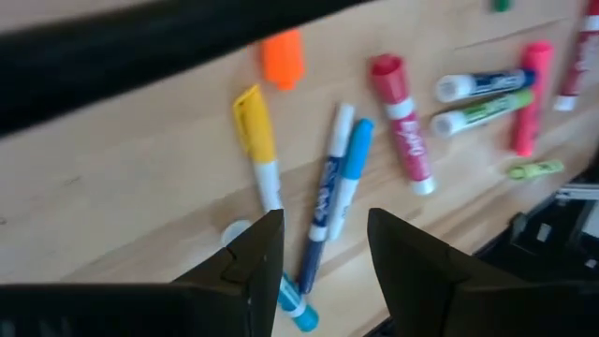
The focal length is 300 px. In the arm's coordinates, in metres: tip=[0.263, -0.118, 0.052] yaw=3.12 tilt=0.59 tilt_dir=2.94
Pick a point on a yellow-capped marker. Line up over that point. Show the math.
Yellow-capped marker: pixel (257, 140)
Where the gripper would land: (257, 166)
Gap right in the picture ≈ 0.001 m
Gap up in the picture ≈ 0.014 m
Picture right, in the arm's axes = (cos(yaw), sin(yaw)) = (cos(3.12), sin(3.12)) = (-1.000, 0.022)
Picture up, in the arm's axes = (-sin(yaw), cos(yaw)) = (-0.022, -1.000)
Move = gap right · picture right + gap up · picture up = 0.001 · (-1.000, 0.022) + 0.014 · (-0.022, -1.000) = (-0.001, -0.014) m
Target = tip + move = (0.263, -0.118) + (-0.001, -0.014) = (0.262, -0.132) m
Length of the move = √((-0.001)² + (-0.014)²) = 0.014 m
Lined up before the move (within 0.02 m)? 0.014 < 0.02, so yes
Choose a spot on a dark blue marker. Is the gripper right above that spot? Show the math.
Dark blue marker: pixel (328, 200)
Where the gripper would land: (257, 166)
Gap right in the picture ≈ 0.046 m
Gap up in the picture ≈ -0.035 m
Picture right, in the arm's axes = (cos(yaw), sin(yaw)) = (cos(3.12), sin(3.12)) = (-1.000, 0.022)
Picture up, in the arm's axes = (-sin(yaw), cos(yaw)) = (-0.022, -1.000)
Move = gap right · picture right + gap up · picture up = 0.046 · (-1.000, 0.022) + (-0.035) · (-0.022, -1.000) = (-0.045, 0.036) m
Target = tip + move = (0.263, -0.118) + (-0.045, 0.036) = (0.218, -0.082) m
Length of the move = √((-0.045)² + 0.036²) = 0.058 m
Lined up (within 0.02 m)? 0.058 ≥ 0.02, so no
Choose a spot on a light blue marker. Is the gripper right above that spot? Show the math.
Light blue marker: pixel (348, 178)
Where the gripper would land: (257, 166)
Gap right in the picture ≈ 0.061 m
Gap up in the picture ≈ -0.023 m
Picture right, in the arm's axes = (cos(yaw), sin(yaw)) = (cos(3.12), sin(3.12)) = (-1.000, 0.022)
Picture up, in the arm's axes = (-sin(yaw), cos(yaw)) = (-0.022, -1.000)
Move = gap right · picture right + gap up · picture up = 0.061 · (-1.000, 0.022) + (-0.023) · (-0.022, -1.000) = (-0.060, 0.024) m
Target = tip + move = (0.263, -0.118) + (-0.060, 0.024) = (0.203, -0.094) m
Length of the move = √((-0.060)² + 0.024²) = 0.065 m
Lined up (within 0.02 m)? 0.065 ≥ 0.02, so no
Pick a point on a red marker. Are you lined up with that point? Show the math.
Red marker: pixel (402, 126)
Where the gripper would land: (257, 166)
Gap right in the picture ≈ 0.098 m
Gap up in the picture ≈ 0.006 m
Picture right, in the arm's axes = (cos(yaw), sin(yaw)) = (cos(3.12), sin(3.12)) = (-1.000, 0.022)
Picture up, in the arm's axes = (-sin(yaw), cos(yaw)) = (-0.022, -1.000)
Move = gap right · picture right + gap up · picture up = 0.098 · (-1.000, 0.022) + 0.006 · (-0.022, -1.000) = (-0.098, -0.004) m
Target = tip + move = (0.263, -0.118) + (-0.098, -0.004) = (0.165, -0.122) m
Length of the move = √((-0.098)² + (-0.004)²) = 0.098 m
Lined up (within 0.02 m)? 0.098 ≥ 0.02, so no
